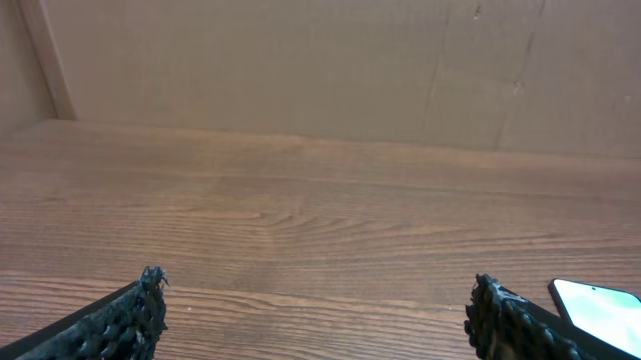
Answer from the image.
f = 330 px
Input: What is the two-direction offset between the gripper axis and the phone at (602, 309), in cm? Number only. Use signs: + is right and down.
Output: 25.6, 16.2
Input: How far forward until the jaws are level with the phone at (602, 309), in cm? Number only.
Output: 14.1
